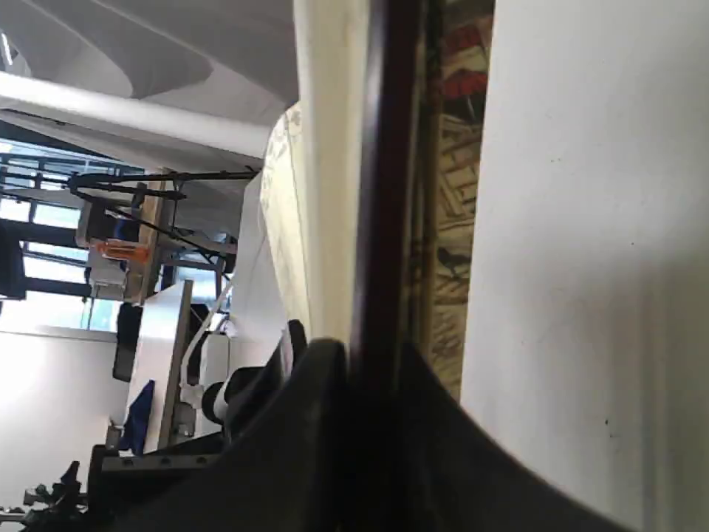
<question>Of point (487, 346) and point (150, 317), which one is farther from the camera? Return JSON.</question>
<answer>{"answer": "point (150, 317)"}</answer>
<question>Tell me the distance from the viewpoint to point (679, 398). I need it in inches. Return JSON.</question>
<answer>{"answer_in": 9.6}</answer>
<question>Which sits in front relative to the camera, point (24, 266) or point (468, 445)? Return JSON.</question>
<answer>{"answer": "point (468, 445)"}</answer>
